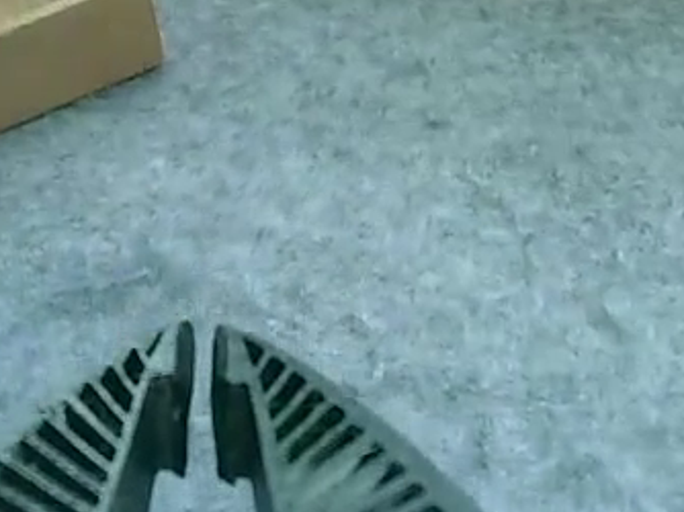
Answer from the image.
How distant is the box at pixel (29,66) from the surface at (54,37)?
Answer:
1.3 centimetres.
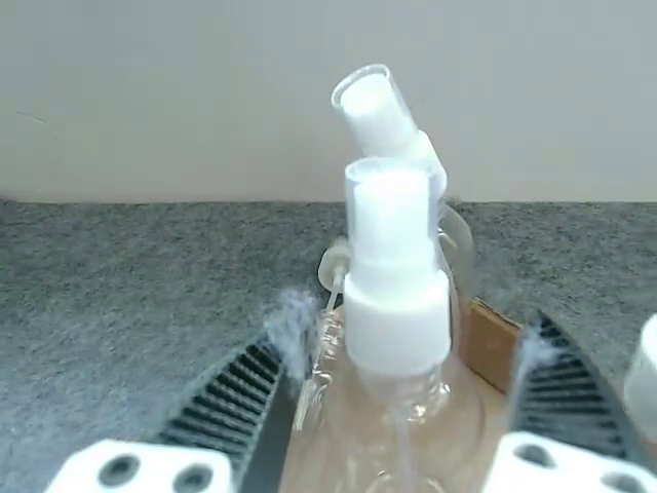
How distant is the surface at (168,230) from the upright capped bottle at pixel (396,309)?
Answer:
27.9 centimetres.
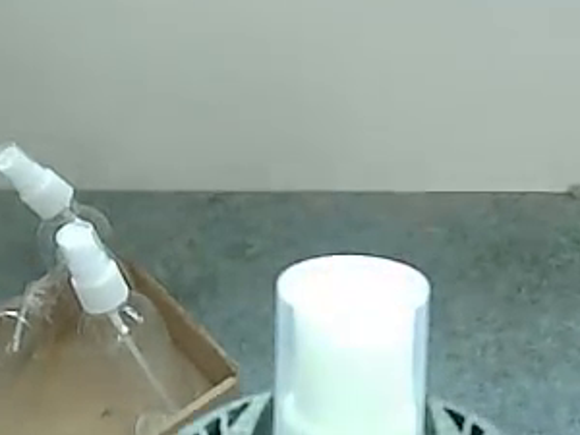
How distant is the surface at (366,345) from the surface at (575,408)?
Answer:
37.3 centimetres.
